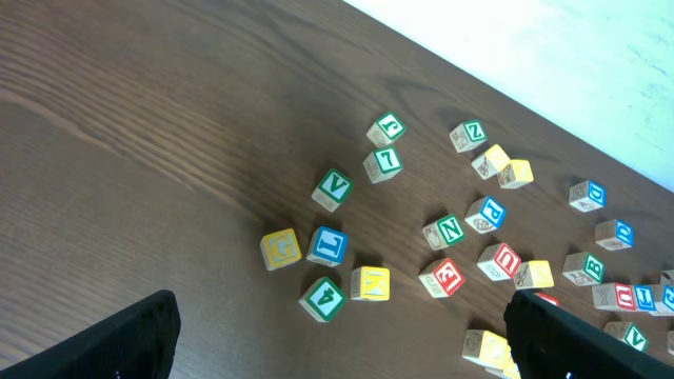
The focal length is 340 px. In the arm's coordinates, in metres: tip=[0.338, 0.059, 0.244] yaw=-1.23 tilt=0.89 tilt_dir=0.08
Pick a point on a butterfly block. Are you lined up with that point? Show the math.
Butterfly block: pixel (440, 278)
Where the gripper would land, going straight down: (253, 323)
Gap right in the picture ~ 0.184 m
Gap up in the picture ~ 0.046 m
Picture right, in the arm's axes = (cos(yaw), sin(yaw)) = (cos(-1.23), sin(-1.23)) = (0.334, -0.942)
Picture up, in the arm's axes = (-sin(yaw), cos(yaw)) = (0.942, 0.334)
Move = gap right * picture right + gap up * picture up = 0.184 * (0.334, -0.942) + 0.046 * (0.942, 0.334) = (0.105, -0.158) m
Goal = tip + move = (0.338, 0.059) + (0.105, -0.158) = (0.443, -0.099) m
Length of the move = sqrt(0.105**2 + (-0.158)**2) = 0.190 m
Lined up (within 0.02 m)? 0.190 >= 0.02, so no
